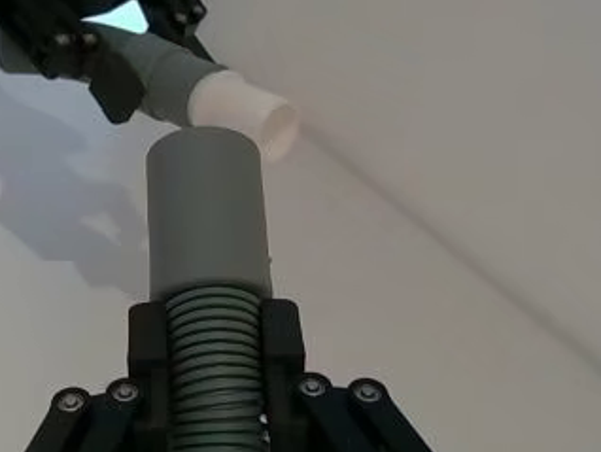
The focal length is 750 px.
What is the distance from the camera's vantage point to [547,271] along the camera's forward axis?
0.558 m

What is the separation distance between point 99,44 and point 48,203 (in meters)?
0.215

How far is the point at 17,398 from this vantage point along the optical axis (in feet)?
0.943

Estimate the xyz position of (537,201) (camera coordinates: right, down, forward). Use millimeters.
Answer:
(167, -18, 562)

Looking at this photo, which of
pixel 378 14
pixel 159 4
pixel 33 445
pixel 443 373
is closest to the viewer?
pixel 33 445

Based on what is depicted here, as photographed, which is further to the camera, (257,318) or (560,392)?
(560,392)

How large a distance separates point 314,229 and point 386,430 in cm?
41.1

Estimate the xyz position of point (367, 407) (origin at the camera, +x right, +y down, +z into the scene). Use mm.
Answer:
(13, 35, 148)

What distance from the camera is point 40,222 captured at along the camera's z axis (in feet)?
1.333

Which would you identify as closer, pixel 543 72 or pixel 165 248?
pixel 165 248

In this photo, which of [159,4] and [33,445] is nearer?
[33,445]

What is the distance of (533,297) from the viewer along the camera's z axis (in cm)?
56.3

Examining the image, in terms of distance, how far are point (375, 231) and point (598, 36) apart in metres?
0.200

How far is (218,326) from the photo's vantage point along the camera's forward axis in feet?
0.518

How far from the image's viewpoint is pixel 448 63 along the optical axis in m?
0.612

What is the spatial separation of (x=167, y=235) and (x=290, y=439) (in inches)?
2.10

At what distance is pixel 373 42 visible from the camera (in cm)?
66.9

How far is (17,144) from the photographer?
47.6cm

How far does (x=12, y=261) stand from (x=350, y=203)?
0.321 meters

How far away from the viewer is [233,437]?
0.148 metres

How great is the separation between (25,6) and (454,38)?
43.5cm

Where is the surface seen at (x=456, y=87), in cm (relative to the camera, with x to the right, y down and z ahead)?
(12.0, -10.8, 60.8)

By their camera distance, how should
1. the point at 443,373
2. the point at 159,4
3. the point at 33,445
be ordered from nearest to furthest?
1. the point at 33,445
2. the point at 159,4
3. the point at 443,373
